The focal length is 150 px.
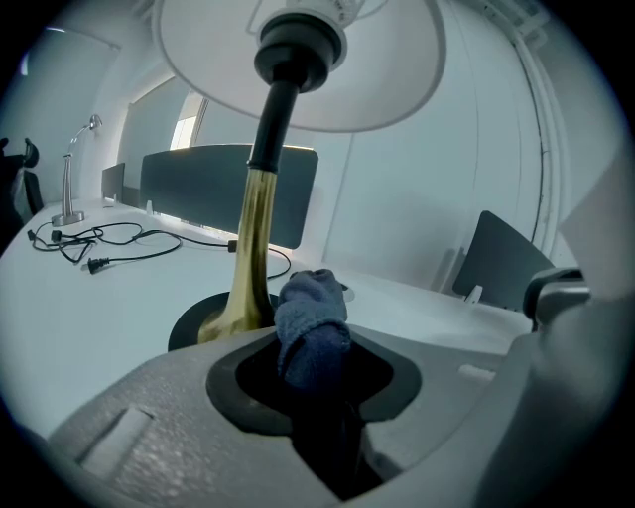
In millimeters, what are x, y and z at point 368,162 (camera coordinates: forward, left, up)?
(380, -150, 260)

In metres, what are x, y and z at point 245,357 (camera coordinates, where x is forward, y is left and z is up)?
(0.063, 0.036, -0.054)

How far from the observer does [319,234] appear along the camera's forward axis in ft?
1.395

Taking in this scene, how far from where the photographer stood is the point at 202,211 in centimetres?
37.9

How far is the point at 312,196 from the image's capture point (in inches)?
15.75

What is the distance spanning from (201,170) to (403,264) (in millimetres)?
682

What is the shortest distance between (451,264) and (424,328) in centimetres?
37.1

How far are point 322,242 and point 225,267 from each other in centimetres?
26.4

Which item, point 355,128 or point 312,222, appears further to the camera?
point 312,222

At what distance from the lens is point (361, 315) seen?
21.6cm

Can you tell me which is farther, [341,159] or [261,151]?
[341,159]

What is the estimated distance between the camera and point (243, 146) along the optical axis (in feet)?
1.021

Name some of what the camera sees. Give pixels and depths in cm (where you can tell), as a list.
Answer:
- blue cloth (313, 321)
- brass stem (260, 237): 8.5 cm

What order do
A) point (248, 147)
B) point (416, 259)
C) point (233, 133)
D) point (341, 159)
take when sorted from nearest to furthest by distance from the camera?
point (248, 147), point (341, 159), point (416, 259), point (233, 133)

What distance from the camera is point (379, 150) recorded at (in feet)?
1.199

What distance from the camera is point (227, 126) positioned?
1.722ft

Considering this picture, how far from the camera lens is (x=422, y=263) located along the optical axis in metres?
0.432
